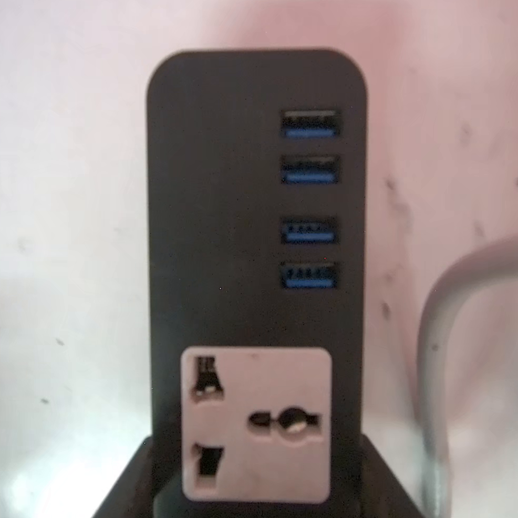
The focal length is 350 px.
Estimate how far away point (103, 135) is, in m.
0.104
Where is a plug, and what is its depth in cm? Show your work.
Pixel: (257, 393)
Edges: (181, 424), (329, 425)
Apparent span = √((329 − 181)² + (425 − 424)²) = 148 px
Physical span ≈ 3.3 cm
Distance = focal length × physical span / apparent span = 350 × 3.3 / 148 = 7.8 cm
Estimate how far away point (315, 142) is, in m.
0.079
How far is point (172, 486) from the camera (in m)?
0.078
